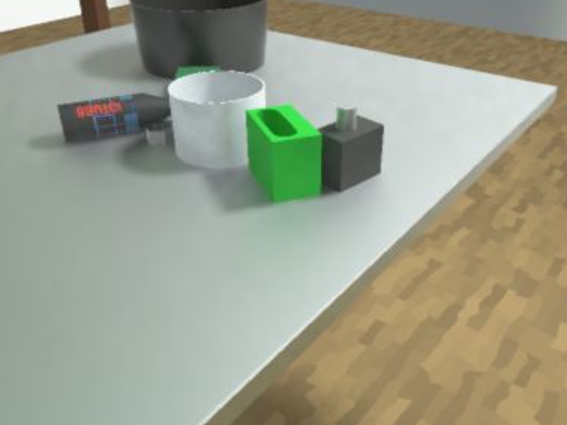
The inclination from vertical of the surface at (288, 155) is 0 degrees.
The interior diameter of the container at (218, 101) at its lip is 121 millimeters.
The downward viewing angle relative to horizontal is 31 degrees.
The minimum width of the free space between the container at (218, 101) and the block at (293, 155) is 10 millimeters.
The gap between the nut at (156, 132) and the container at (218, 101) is 7 millimeters.
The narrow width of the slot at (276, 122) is 29 millimeters.
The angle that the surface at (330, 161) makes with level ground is 90 degrees.
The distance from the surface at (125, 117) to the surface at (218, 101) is 131 millimeters.
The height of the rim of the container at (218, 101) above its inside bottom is 85 millimeters.
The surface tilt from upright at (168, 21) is 2 degrees.
